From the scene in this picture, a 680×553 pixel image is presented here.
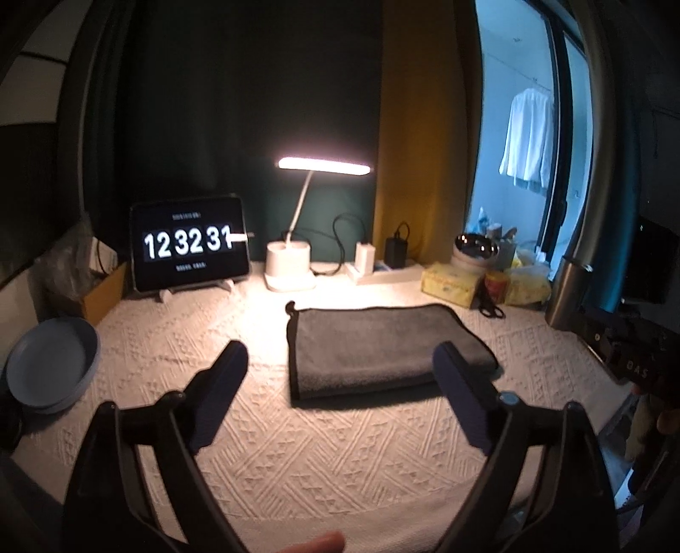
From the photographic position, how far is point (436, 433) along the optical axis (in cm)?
23.9

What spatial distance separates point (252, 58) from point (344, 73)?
201 millimetres

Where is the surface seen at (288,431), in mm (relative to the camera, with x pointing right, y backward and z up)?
(-53, -234, -165)

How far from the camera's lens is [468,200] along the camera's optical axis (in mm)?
617

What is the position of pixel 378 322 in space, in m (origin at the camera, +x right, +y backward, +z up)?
(0.066, -0.429, -0.080)

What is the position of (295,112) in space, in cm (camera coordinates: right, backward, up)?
(-8.9, -45.6, 33.3)

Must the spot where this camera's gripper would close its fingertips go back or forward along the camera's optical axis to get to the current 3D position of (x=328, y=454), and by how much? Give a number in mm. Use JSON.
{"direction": "forward", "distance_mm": 83}

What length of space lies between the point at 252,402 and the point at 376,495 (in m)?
0.170

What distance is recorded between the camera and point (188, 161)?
45.1cm

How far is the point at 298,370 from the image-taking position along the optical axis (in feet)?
0.965

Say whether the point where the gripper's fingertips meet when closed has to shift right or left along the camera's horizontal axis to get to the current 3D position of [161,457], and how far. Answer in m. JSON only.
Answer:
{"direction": "left", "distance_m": 0.046}

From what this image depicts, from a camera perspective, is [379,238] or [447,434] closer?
[447,434]

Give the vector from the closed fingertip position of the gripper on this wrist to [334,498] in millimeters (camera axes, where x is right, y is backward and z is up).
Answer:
(-4, -38, -165)

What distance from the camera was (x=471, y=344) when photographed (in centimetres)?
36.3

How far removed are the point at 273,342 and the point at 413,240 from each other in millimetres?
445

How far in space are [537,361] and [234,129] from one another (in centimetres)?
73.7

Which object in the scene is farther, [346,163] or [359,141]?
[359,141]

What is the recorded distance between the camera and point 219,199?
0.497m

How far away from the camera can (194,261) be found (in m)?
0.460

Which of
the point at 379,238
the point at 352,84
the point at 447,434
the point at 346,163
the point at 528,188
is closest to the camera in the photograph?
the point at 447,434

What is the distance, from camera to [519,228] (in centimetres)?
205.7

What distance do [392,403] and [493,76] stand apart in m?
2.851

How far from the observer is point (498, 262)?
0.608 metres

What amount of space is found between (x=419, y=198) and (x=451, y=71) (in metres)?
0.342

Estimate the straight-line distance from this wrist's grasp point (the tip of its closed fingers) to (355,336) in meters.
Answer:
0.263

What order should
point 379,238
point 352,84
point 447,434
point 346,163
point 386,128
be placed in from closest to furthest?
point 447,434 → point 346,163 → point 352,84 → point 386,128 → point 379,238

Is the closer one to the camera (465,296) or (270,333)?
(270,333)
